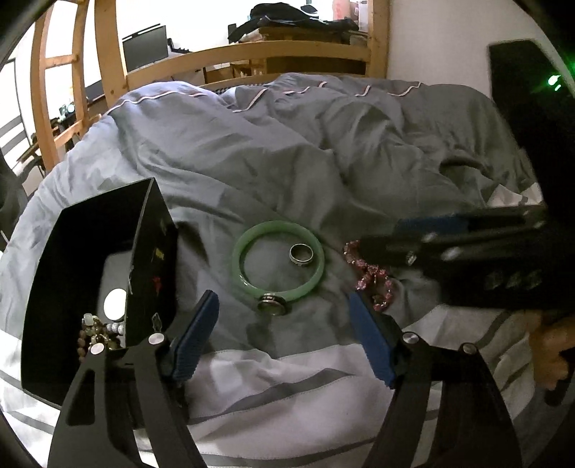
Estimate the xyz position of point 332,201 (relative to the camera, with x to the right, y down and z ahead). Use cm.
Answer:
(4.2, -3.4, 19.1)

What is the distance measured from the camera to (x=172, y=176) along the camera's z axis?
0.723 feet

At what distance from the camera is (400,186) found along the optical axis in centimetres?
18.9

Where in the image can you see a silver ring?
(301, 255)

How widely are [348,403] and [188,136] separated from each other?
32.2 cm

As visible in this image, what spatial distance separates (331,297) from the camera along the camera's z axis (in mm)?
156

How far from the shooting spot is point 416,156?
19.1 cm

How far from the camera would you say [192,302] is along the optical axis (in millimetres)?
137

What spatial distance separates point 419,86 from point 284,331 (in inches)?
30.85

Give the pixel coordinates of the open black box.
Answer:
(86, 259)

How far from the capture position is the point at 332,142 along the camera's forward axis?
0.813 feet

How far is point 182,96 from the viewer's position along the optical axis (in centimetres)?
33.6

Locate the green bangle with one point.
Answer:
[277, 262]

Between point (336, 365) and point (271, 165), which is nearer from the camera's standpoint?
point (336, 365)

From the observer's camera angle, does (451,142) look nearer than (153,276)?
No

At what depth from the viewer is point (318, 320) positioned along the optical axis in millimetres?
147

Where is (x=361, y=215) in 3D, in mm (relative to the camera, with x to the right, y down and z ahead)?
(68, -21, 189)

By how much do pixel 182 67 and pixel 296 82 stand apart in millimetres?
437

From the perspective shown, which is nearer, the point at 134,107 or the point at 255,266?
the point at 255,266

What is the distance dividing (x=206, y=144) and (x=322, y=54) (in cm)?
79.5

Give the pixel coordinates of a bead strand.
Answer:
(97, 333)
